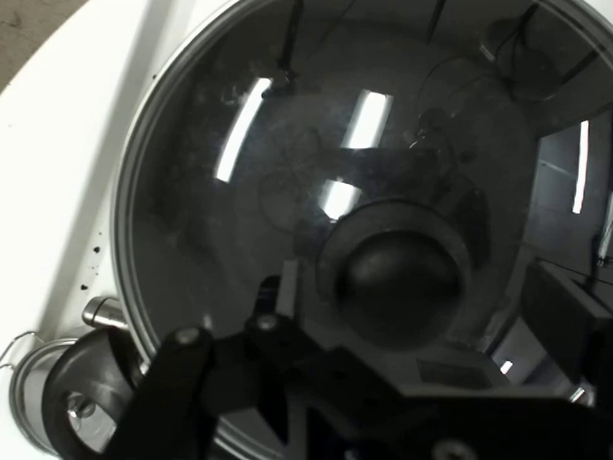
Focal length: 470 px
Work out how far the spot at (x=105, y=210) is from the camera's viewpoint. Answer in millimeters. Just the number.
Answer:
339
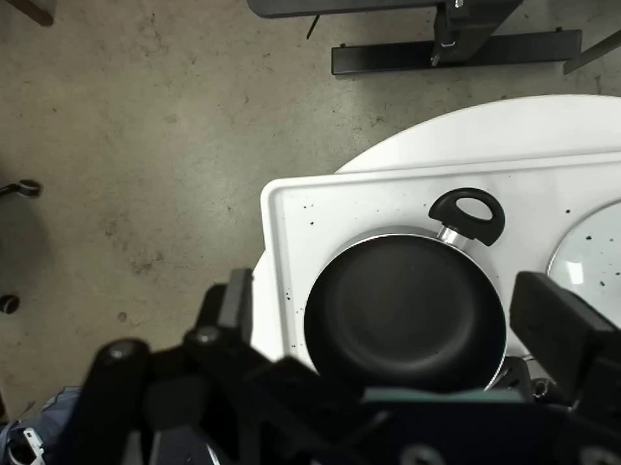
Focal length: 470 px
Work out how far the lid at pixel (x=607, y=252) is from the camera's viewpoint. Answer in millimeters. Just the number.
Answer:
646
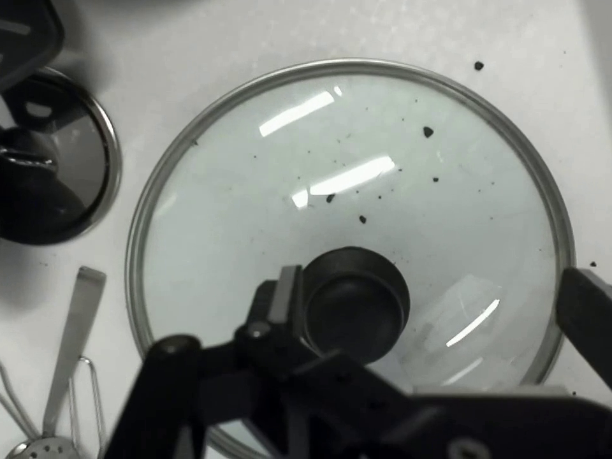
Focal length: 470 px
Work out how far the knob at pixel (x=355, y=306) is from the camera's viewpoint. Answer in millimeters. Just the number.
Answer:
225
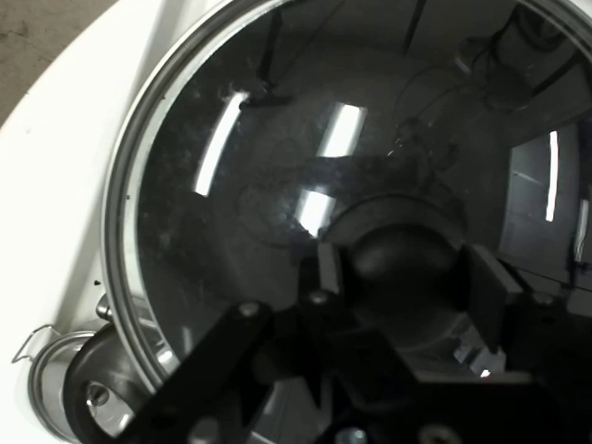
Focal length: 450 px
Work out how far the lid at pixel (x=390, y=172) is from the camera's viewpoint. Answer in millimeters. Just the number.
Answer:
203
